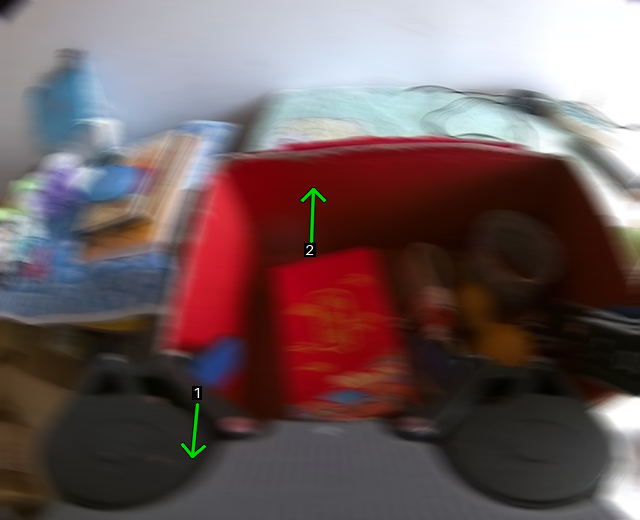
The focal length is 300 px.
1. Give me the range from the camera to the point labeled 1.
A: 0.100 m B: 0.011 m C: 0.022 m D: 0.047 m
D: 0.047 m
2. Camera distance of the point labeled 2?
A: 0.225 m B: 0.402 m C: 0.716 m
A: 0.225 m
